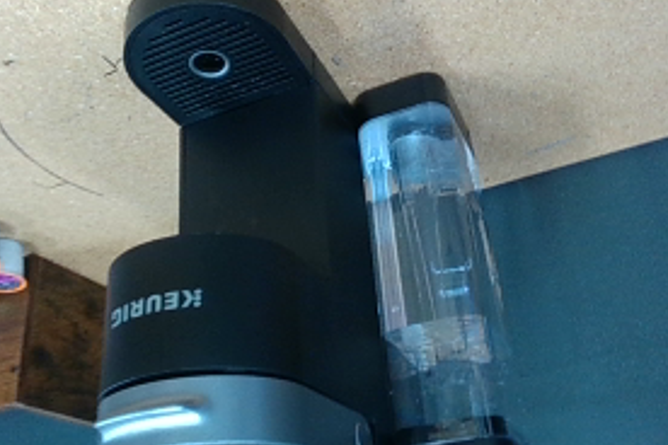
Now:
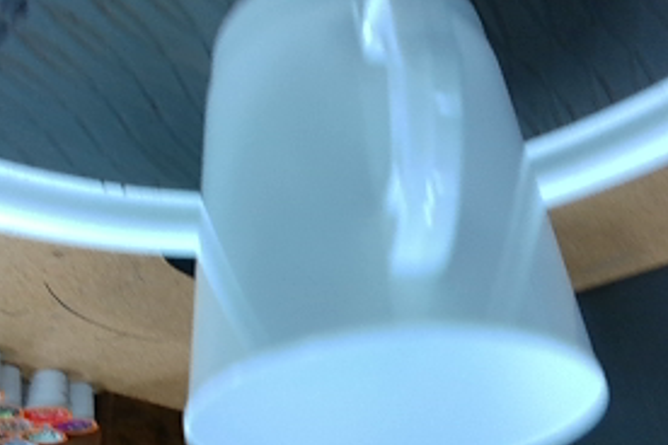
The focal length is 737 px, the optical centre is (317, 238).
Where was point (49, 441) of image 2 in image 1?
out of view
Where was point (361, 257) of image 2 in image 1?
out of view
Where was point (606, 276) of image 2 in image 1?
[548, 163]
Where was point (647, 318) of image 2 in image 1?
[583, 203]
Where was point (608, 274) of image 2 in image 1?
[551, 160]
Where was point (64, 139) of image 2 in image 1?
out of view
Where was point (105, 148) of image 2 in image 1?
out of view
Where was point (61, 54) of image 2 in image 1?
out of view
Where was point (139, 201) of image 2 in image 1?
out of view
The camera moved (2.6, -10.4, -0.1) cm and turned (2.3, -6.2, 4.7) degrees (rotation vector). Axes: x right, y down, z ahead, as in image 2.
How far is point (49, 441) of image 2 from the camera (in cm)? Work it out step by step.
Same point in image 1: out of view, so can't triangulate
Depth by eye ≈ 86.0 cm
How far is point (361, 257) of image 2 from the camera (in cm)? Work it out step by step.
Same point in image 1: out of view, so can't triangulate
Depth by eye ≈ 10.9 cm
